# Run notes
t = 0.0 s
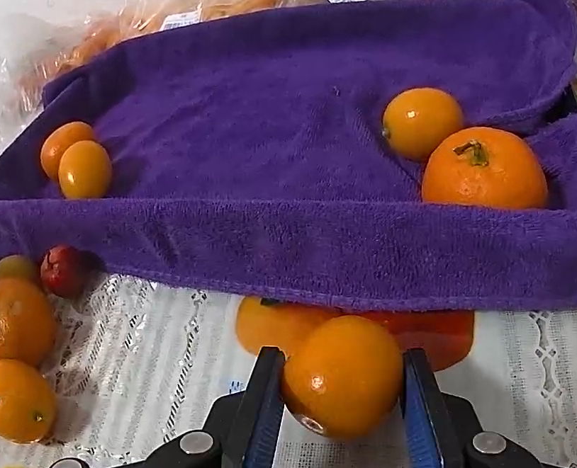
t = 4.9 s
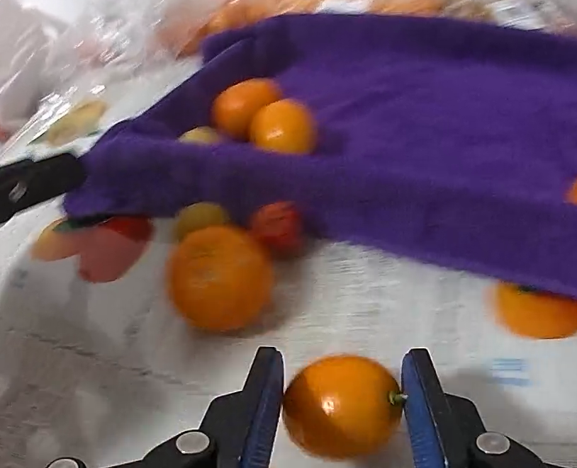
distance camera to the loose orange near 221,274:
15.3 centimetres
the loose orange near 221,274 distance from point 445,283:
8.6 centimetres
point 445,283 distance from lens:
16.5 centimetres
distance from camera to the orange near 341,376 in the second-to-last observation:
10.1 centimetres
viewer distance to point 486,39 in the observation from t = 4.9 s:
27.8 centimetres
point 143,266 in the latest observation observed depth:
20.5 centimetres
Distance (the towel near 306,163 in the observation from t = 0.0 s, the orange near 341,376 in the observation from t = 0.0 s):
12.2 centimetres
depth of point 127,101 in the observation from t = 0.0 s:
32.1 centimetres
